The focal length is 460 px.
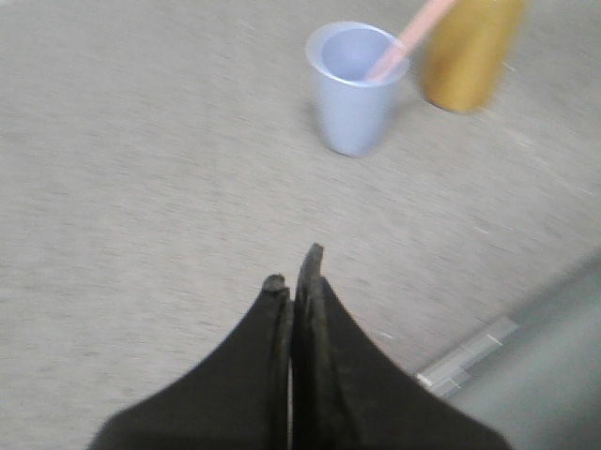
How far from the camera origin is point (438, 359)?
35.8cm

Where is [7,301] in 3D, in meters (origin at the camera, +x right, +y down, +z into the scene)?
(-0.245, 0.081, 0.387)

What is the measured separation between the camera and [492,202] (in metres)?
0.439

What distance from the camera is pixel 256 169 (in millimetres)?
464

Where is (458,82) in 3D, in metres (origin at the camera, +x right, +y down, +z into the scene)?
(0.161, -0.126, 0.475)

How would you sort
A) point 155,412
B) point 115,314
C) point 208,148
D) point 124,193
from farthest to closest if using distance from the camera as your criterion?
1. point 208,148
2. point 124,193
3. point 115,314
4. point 155,412

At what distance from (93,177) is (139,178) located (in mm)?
46

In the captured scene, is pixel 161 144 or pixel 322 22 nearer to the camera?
pixel 161 144

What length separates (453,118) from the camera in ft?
1.644

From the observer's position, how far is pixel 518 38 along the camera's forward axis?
577 millimetres

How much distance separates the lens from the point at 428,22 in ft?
1.248

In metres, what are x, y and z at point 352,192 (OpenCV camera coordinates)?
(0.050, -0.011, 0.446)

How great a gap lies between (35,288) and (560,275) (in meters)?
0.447

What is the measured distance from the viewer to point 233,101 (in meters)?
0.519

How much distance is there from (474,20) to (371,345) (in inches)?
16.14

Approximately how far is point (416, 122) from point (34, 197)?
39.3 centimetres

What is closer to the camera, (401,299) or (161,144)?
(401,299)

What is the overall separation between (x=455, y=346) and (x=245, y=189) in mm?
233

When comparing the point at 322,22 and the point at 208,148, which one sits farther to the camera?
the point at 322,22

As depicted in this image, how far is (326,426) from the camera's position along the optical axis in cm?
6.7

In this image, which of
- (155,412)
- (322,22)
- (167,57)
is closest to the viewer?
(155,412)

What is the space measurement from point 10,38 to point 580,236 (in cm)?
68.1

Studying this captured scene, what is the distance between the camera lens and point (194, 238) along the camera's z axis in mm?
419
